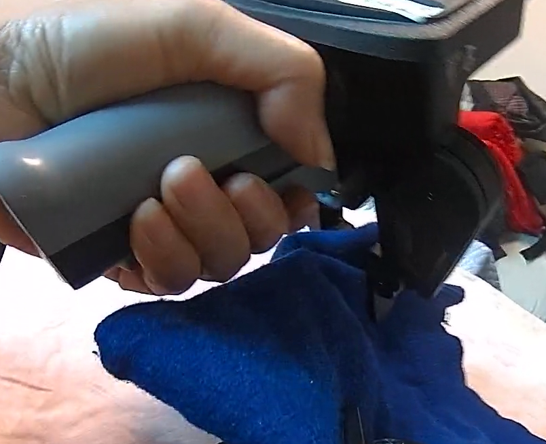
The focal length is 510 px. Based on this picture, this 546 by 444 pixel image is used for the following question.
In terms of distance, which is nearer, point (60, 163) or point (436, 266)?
point (60, 163)

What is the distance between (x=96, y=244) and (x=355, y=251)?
15.3 cm

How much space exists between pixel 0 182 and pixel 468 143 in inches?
6.71

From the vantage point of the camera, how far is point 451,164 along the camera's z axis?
192mm

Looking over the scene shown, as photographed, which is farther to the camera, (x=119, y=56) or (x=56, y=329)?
(x=56, y=329)

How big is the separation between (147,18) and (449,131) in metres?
0.120

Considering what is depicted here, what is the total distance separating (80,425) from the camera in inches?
8.30

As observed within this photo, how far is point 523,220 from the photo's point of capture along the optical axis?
1.755 metres

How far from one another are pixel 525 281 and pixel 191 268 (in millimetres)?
1843

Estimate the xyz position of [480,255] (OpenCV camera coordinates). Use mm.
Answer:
(404, 58, 931)

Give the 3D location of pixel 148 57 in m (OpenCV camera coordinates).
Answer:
(-0.039, -0.051, 0.147)

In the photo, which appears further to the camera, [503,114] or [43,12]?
[503,114]

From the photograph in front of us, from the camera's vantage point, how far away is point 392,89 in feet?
0.569

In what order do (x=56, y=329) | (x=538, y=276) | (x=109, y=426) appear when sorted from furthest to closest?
1. (x=538, y=276)
2. (x=56, y=329)
3. (x=109, y=426)

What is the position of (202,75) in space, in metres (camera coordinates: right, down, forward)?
(-0.023, -0.047, 0.155)

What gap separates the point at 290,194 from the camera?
0.186m

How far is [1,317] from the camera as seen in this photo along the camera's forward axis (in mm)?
261

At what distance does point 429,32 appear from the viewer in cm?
14.8

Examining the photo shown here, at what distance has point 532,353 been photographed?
50.4cm

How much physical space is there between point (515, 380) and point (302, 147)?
37.6 cm

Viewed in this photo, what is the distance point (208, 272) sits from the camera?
0.170 metres

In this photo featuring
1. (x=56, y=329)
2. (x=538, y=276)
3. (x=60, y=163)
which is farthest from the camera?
(x=538, y=276)

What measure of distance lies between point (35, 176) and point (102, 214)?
0.074 feet
